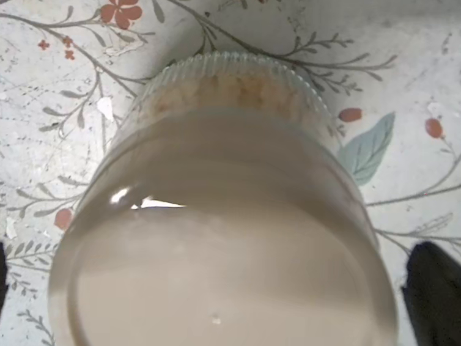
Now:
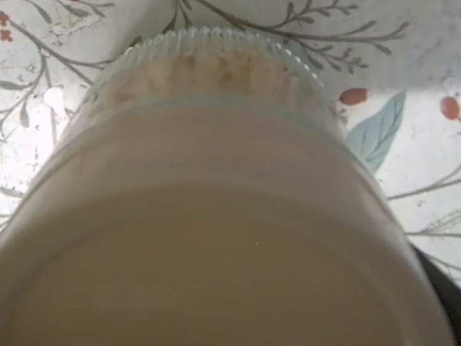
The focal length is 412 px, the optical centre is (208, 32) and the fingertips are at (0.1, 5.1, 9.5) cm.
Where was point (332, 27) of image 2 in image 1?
[332, 57]
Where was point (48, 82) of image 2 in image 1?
[101, 92]
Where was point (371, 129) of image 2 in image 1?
[365, 143]
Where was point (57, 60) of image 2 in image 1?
[109, 76]
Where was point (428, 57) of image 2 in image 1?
[414, 84]
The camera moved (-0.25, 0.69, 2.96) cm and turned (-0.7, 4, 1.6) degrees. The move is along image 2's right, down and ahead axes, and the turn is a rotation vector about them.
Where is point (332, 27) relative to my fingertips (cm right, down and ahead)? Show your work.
Match in image 1: (332, 57)
Lens distortion: small
Corrected for the turn = (332, 57) rotated by (0.7, -4, -1.6) degrees = (302, 49)
Disparity in x = 302 − 332 = -30 px
Pixels from centre = 302 − 208 = 94 px
Depth = (focal length × move right − pixels from centre × move ahead) / disparity = (412 × (-0.25) − 94 × 2.96) / (-30) = (-103 − 278.24) / (-30) = -381.24 / (-30) = 12.7 cm
Right of the camera = (x − centre x) × depth / focal length = (332 − 208) × 12.7 / 412 = 3.8 cm
Down from the camera = (y − centre y) × depth / focal length = (27 − 32) × 12.7 / 412 = -0.2 cm
From the fingertips = (right, down, depth) − fingertips = (3.8, -0.2, 12.7) − (0.1, 5.1, 9.5) = (3.7, -5.3, 3.2) cm
Between the fingers? no
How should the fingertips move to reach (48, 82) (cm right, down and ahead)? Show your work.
Match in image 1: (101, 92)
Lens distortion: small
Corrected for the turn = (101, 92) rotated by (0.7, -4, -1.6) degrees = (72, 91)
Disparity in x = 72 − 48 = 24 px
Pixels from centre = 72 − 208 = -136 px
Depth = (focal length × move right − pixels from centre × move ahead) / disparity = (412 × (-0.25) − (-136) × 2.96) / 24 = (-103 − (-402.56)) / 24 = 299.56 / 24 = 12.5 cm
Right of the camera = (x − centre x) × depth / focal length = (48 − 208) × 12.5 / 412 = -4.9 cm
Down from the camera = (y − centre y) × depth / focal length = (82 − 32) × 12.5 / 412 = 1.5 cm
From the fingertips = (right, down, depth) − fingertips = (-4.9, 1.5, 12.5) − (0.1, 5.1, 9.5) = (-5.0, -3.6, 3.0) cm
Between the fingers? no
